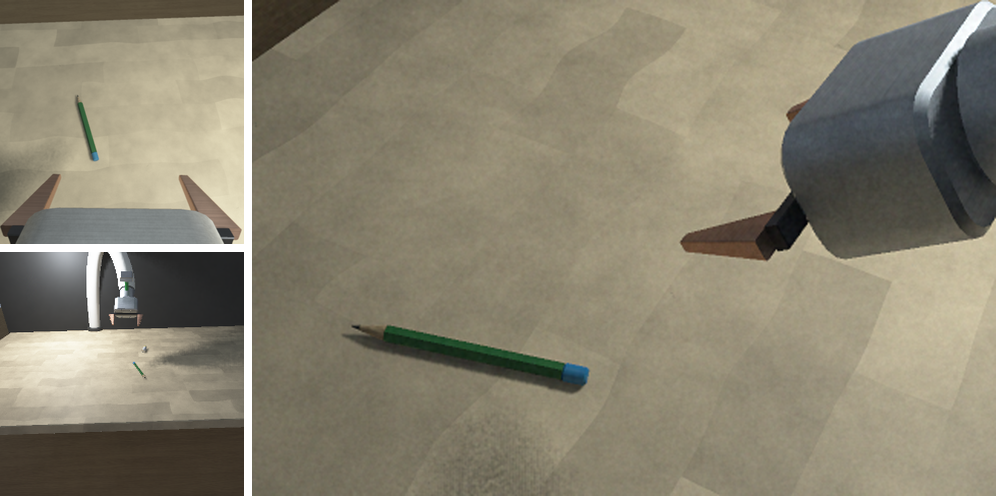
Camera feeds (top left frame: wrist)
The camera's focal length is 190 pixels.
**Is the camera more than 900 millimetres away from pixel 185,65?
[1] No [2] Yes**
1

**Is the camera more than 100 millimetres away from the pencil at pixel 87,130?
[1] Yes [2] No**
1

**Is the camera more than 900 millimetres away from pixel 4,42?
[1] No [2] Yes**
1

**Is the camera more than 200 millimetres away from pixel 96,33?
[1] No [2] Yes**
2

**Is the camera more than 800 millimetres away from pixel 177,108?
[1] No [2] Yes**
1

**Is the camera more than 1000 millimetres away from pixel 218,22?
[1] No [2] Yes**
1

